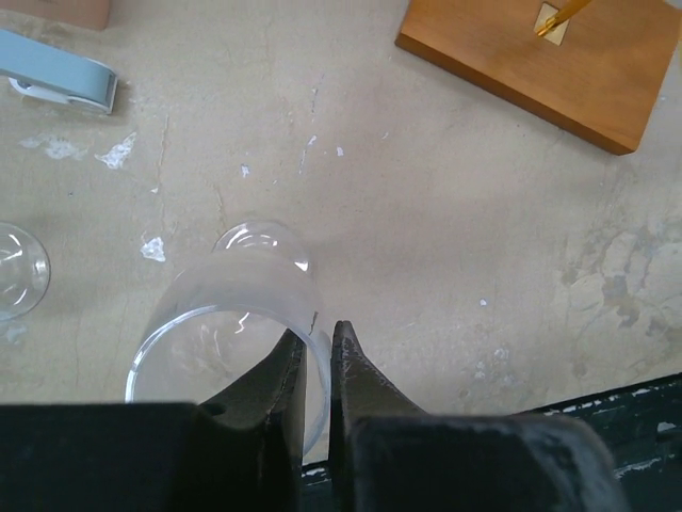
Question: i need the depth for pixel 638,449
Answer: about 14.0 inches

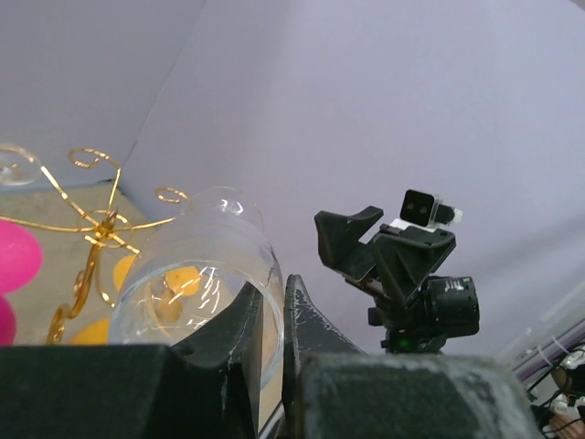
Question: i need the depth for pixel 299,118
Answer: about 31.3 inches

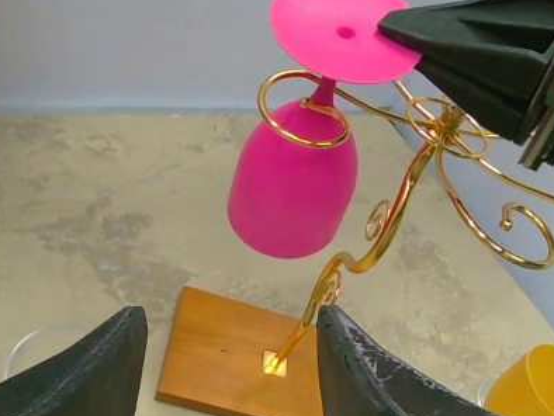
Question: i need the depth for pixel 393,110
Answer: about 41.1 inches

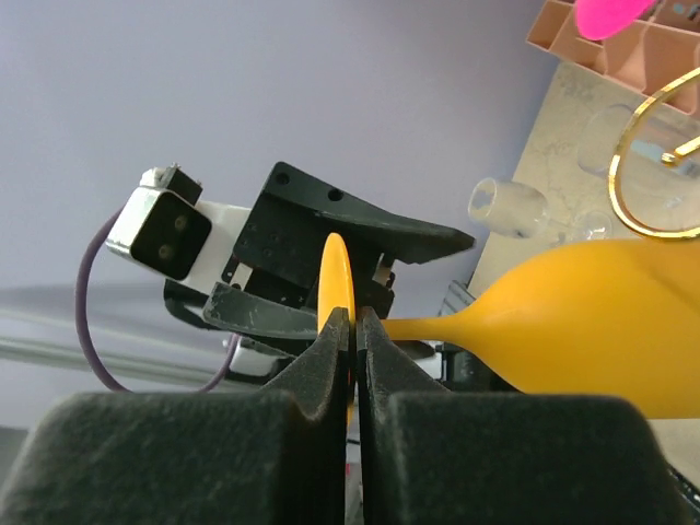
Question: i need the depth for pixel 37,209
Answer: about 28.9 inches

